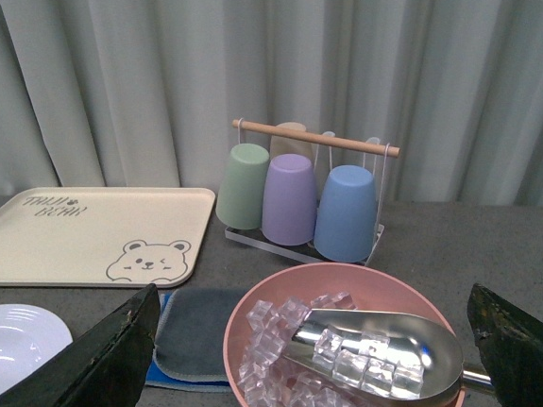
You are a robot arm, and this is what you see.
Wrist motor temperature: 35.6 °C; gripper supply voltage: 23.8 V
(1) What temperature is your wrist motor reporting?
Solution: My wrist motor is reporting 35.6 °C.
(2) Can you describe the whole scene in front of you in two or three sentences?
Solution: A pink bowl of clear ice-like cubes with a metal scoop in it sits on a dark grey surface, between two dark gripper fingers. Behind it are a rack of upside-down cups and a cream tray with a bear drawing, with a round plate and a folded cloth nearer the front. A pale grey curtain hangs across the back.
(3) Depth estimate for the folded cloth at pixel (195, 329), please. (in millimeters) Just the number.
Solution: 438
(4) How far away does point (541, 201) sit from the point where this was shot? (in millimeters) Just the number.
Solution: 720
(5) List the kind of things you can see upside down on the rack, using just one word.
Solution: Cups
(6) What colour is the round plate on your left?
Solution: White
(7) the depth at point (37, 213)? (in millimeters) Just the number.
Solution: 687
